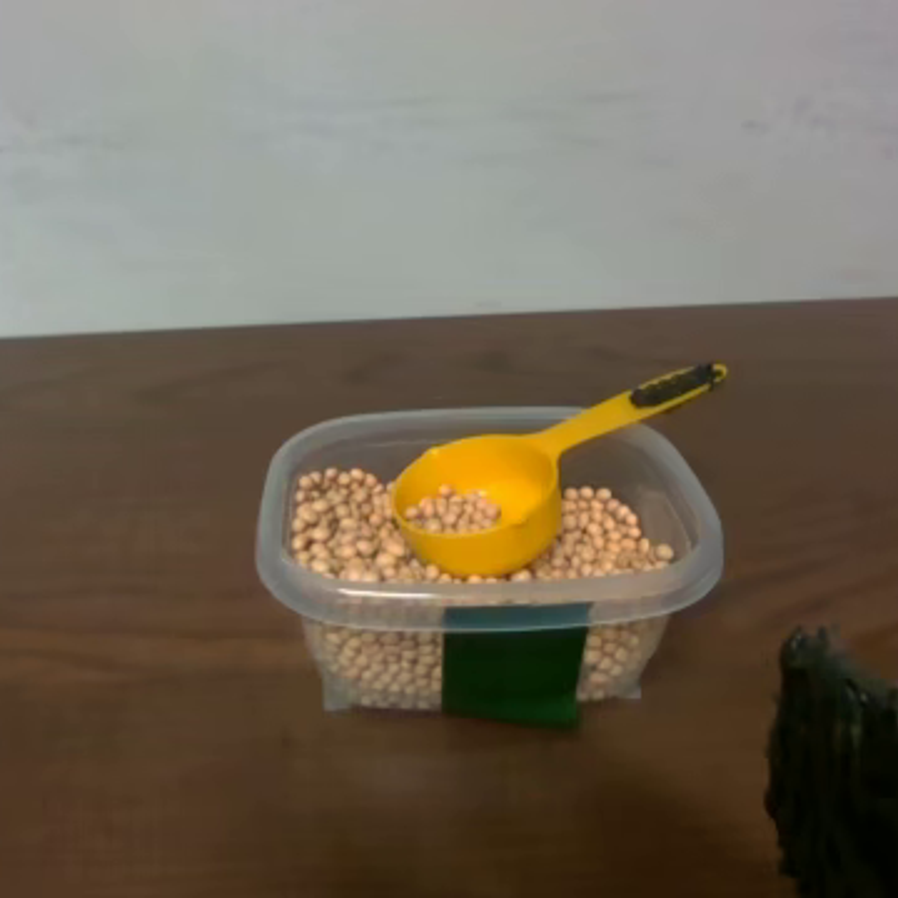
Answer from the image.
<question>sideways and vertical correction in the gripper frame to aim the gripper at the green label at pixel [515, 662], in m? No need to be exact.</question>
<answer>The gripper should go 0.05 m right and 0.11 m down.</answer>
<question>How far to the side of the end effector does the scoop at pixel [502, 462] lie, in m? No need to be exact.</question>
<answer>0.06 m right.</answer>
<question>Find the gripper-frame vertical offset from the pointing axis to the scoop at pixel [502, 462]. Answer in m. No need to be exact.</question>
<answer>The gripper's vertical error to the scoop at pixel [502, 462], expressed in its own frame, is 0.06 m down.</answer>
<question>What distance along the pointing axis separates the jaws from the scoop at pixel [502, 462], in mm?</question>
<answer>Something like 208 mm.</answer>
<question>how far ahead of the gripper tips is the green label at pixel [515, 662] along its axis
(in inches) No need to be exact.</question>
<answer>Roughly 6 in.</answer>
